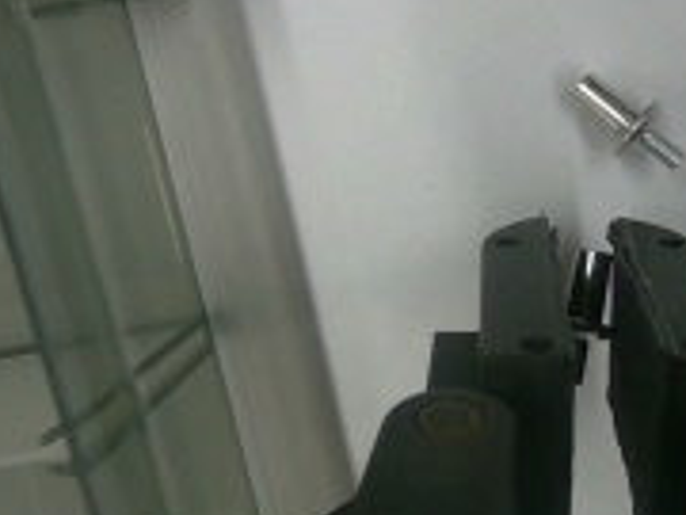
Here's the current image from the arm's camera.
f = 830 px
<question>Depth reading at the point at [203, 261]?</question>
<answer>12.5 centimetres.</answer>
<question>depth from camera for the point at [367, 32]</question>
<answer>11.3 centimetres.</answer>
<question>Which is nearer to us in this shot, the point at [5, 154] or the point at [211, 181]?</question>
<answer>The point at [5, 154].</answer>
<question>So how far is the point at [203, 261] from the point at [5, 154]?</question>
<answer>4.5 centimetres.</answer>
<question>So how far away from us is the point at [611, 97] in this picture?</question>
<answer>10.5 centimetres.</answer>
